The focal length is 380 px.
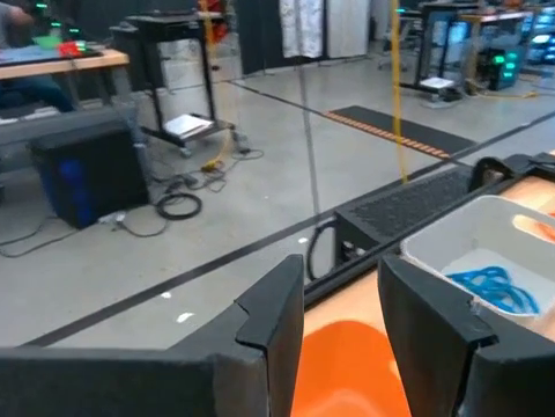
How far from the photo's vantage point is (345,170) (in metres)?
2.70

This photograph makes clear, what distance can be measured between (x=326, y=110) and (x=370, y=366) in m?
3.81

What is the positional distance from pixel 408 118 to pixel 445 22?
1.45 metres

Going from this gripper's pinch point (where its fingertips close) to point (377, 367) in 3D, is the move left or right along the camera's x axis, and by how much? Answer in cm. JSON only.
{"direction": "right", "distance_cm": 6.3}

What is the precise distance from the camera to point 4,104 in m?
2.37

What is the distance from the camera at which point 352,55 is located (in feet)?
18.88

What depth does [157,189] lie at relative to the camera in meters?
2.62

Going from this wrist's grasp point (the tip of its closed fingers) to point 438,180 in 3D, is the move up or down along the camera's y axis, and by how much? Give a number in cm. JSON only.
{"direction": "up", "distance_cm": 12.0}

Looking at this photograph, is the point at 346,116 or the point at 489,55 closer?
the point at 346,116

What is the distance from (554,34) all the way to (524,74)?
2.093 feet

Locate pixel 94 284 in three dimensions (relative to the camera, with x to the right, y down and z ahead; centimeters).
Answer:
(-85.7, 35.6, 182.1)

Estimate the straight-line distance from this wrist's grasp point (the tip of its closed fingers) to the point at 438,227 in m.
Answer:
0.36

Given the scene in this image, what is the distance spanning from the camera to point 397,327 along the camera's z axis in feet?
0.29

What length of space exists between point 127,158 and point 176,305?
3.476 feet

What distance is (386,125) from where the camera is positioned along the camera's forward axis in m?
3.44

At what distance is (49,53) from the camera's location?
2.19 metres

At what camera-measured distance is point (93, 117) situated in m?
2.26

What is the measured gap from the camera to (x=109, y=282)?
182.1cm

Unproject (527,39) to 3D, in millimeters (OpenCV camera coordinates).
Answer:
(3211, -2165, 4548)

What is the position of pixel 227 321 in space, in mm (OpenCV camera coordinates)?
(-9, 20, 67)

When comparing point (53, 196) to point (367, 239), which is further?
point (53, 196)

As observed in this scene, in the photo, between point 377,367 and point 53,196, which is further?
point 53,196

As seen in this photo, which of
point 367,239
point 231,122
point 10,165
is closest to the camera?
point 367,239

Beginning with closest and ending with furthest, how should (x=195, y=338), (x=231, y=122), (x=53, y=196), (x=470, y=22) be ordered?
(x=195, y=338), (x=53, y=196), (x=231, y=122), (x=470, y=22)

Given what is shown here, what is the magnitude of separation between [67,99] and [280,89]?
276.3 cm

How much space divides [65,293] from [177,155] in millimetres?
1565

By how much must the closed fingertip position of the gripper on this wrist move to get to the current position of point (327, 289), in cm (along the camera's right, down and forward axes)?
(4.0, 7.3, 32.5)
